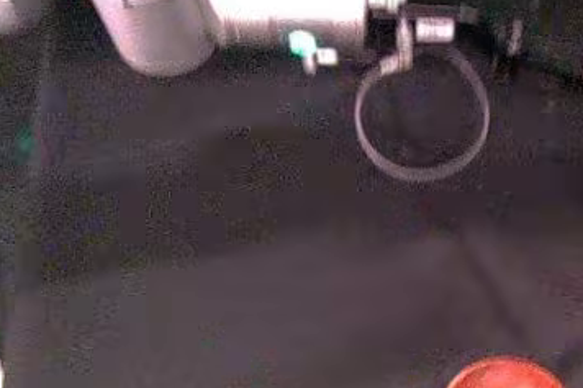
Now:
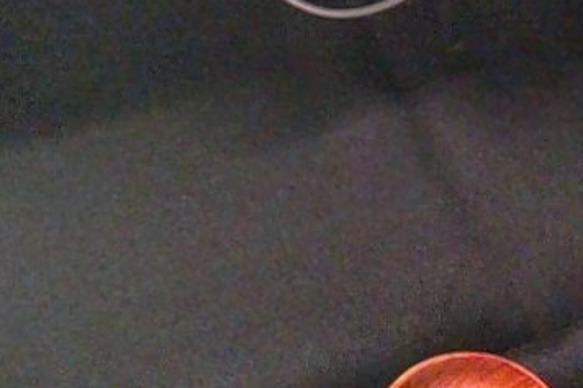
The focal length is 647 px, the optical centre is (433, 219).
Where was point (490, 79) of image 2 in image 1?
[511, 219]
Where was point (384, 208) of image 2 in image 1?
[443, 294]
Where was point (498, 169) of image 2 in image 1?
[518, 271]
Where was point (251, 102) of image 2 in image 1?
[354, 232]
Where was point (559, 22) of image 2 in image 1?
[556, 186]
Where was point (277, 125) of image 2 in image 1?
[371, 245]
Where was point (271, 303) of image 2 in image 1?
[369, 349]
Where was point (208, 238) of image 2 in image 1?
[327, 310]
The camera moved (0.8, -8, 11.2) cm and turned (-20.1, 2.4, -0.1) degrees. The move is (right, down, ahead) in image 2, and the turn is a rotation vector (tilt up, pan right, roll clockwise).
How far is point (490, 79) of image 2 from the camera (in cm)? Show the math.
Match in image 1: (511, 219)
Lens distortion: small
Without the rotation = (511, 219) rotated by (20.1, -2.4, 0.1) degrees = (488, -17)
Shift in y = -17 - 79 = -96 px
Pixels from centre = -17 - 219 = -236 px
Depth = (focal length · move down - pixels from centre · move ahead) / shift = (647 · (-8) - (-236) · 11.2) / (-96) = (-5176 - (-2643.2)) / (-96) = -2532.8 / (-96) = 26.4 cm
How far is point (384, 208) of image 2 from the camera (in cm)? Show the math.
Match in image 1: (443, 294)
Lens distortion: small
Without the rotation = (443, 294) rotated by (20.1, -2.4, 0.1) degrees = (416, 64)
Shift in y = 64 - 208 = -144 px
Pixels from centre = 64 - 219 = -155 px
Depth = (focal length · move down - pixels from centre · move ahead) / shift = (647 · (-8) - (-155) · 11.2) / (-144) = (-5176 - (-1736)) / (-144) = -3440 / (-144) = 23.9 cm
